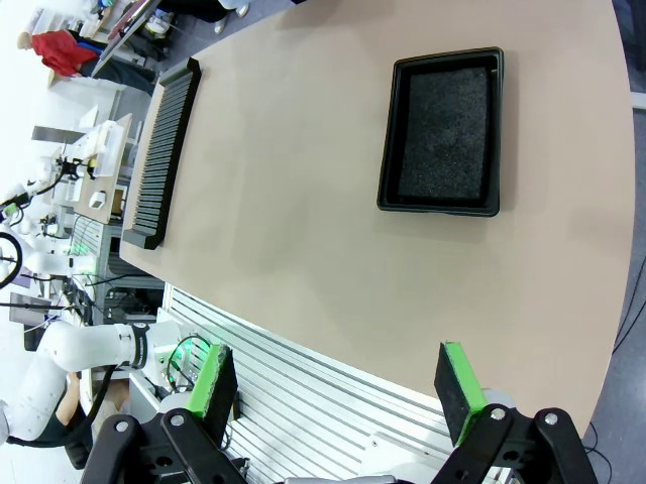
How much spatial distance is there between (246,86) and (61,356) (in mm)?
725

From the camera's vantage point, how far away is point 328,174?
494 millimetres

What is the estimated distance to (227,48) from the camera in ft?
2.42

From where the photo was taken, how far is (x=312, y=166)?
51.5 cm

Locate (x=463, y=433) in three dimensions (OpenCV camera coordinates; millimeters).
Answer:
(43, 56, 95)

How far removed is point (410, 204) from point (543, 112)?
0.589 feet

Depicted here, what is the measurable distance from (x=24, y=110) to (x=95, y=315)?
355.4 centimetres

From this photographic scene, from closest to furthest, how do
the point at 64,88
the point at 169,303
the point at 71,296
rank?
the point at 169,303 → the point at 71,296 → the point at 64,88

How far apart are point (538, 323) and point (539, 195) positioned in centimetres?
12.5

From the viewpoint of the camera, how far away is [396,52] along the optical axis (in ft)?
1.44

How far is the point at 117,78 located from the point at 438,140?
401.8 centimetres

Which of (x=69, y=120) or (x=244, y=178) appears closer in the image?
(x=244, y=178)

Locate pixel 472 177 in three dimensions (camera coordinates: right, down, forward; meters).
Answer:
(0.153, -0.073, 0.348)

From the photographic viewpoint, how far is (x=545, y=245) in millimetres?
305

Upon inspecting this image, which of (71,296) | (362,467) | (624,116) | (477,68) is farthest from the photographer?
(71,296)

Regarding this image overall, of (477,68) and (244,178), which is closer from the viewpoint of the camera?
(477,68)

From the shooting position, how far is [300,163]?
0.53m

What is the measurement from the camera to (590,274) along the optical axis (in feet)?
0.90

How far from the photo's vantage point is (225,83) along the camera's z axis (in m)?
0.71

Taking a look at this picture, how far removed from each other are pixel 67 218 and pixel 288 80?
3.81 metres

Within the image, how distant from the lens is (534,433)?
0.08 meters

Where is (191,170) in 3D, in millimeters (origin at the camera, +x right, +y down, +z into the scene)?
(-294, -173, 754)
